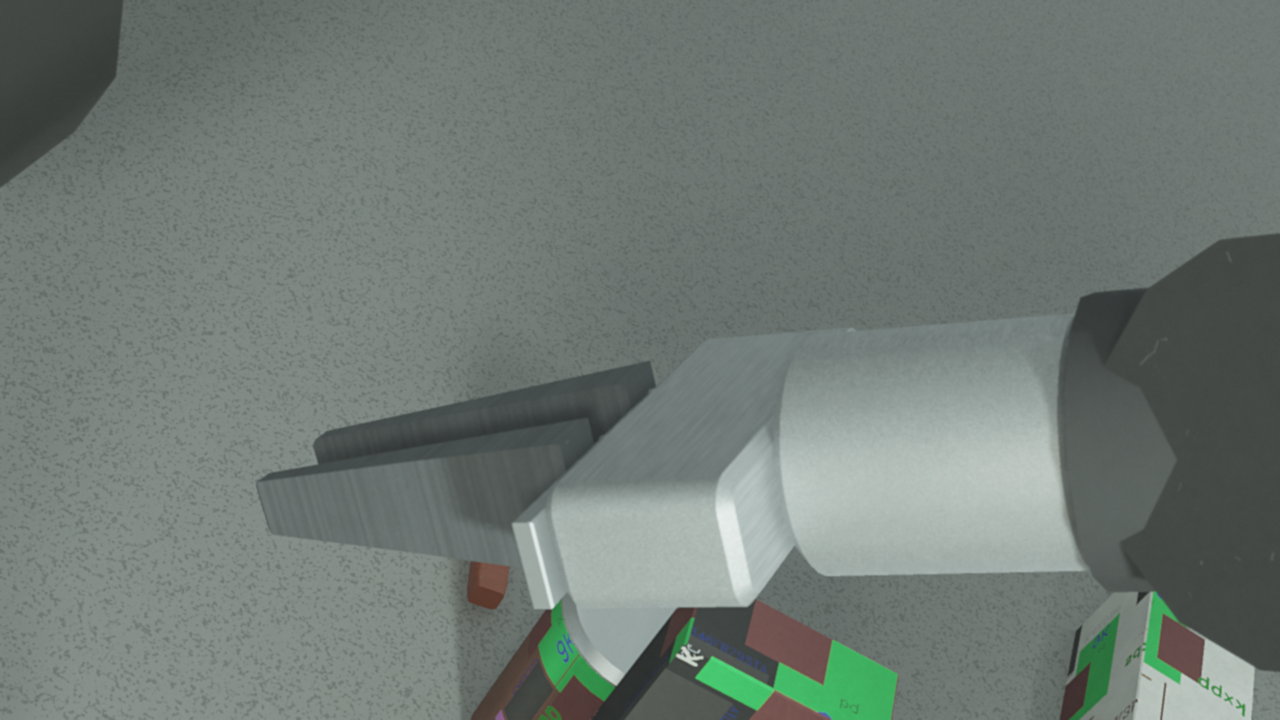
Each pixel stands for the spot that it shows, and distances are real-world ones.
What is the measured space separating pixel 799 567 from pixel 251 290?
1.046 feet

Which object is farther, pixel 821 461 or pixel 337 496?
pixel 337 496

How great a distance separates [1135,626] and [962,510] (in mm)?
571

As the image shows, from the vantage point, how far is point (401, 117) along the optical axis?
111.4 centimetres

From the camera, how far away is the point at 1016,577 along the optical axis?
1080 millimetres

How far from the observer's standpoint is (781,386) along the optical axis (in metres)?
0.481

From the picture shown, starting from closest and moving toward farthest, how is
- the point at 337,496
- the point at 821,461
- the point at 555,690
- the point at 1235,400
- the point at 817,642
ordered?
the point at 1235,400, the point at 821,461, the point at 337,496, the point at 817,642, the point at 555,690

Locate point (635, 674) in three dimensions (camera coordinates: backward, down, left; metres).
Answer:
(-0.716, 0.119, 0.002)

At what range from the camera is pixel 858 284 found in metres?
1.212

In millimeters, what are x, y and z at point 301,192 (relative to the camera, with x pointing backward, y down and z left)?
(-1027, -91, 183)

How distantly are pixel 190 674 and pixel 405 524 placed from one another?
29.2 cm

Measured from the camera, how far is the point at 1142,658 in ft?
3.129

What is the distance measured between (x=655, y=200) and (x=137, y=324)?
0.374 meters

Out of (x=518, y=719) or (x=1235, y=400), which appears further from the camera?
(x=518, y=719)

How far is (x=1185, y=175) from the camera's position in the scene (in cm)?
153.6

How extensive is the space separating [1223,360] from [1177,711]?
56.9 cm

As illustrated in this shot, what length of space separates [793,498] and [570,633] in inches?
11.63

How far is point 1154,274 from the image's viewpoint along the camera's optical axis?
1.399m

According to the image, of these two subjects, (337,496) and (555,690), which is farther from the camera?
(555,690)

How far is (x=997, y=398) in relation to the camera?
45.0 cm

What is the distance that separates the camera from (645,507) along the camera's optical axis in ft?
1.505

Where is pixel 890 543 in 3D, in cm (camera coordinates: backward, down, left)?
(-46.9, 4.5, -6.2)

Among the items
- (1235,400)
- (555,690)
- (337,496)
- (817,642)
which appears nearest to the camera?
(1235,400)
